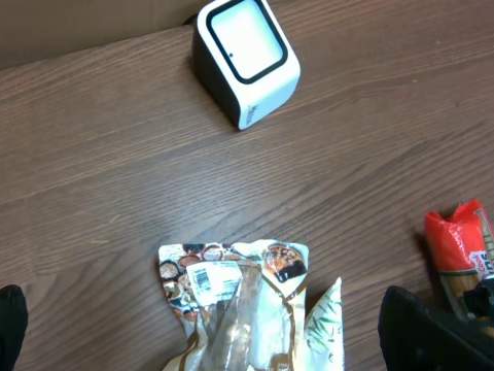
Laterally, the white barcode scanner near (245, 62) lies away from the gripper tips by 50 millimeters to the right.
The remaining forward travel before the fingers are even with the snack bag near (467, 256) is 200 millimeters.
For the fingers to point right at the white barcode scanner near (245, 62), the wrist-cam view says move up.
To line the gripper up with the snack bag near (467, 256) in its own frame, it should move 274 millimeters to the right and 139 millimeters down.
